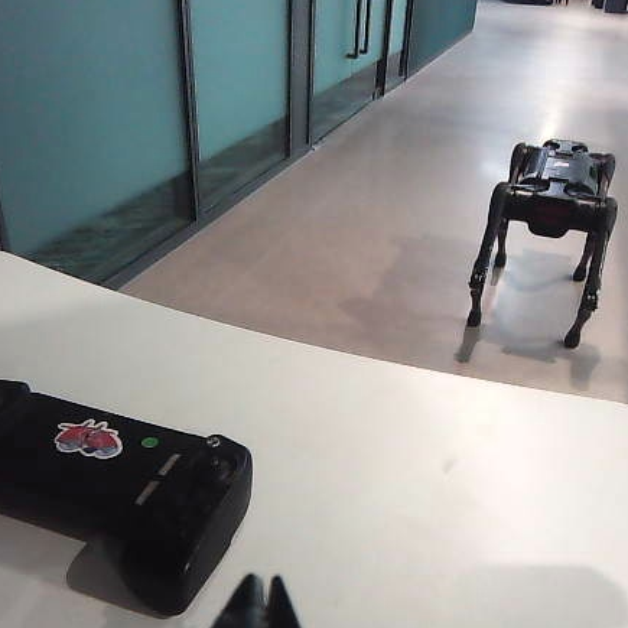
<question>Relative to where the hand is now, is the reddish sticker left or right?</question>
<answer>left</answer>
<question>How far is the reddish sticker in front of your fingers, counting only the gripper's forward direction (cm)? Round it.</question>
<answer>approx. 26 centimeters</answer>
